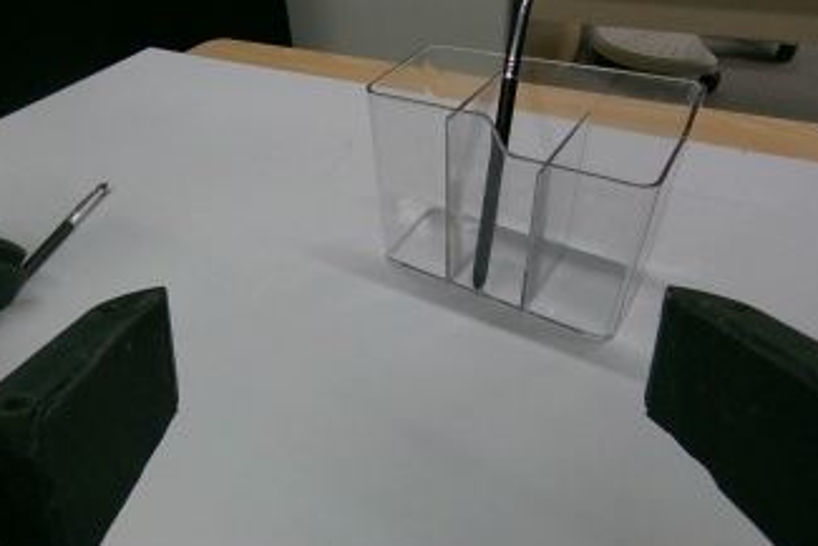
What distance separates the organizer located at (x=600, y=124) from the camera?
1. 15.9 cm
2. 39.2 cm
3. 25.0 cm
3. 25.0 cm
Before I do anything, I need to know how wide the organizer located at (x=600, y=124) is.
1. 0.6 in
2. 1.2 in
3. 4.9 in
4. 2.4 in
3. 4.9 in
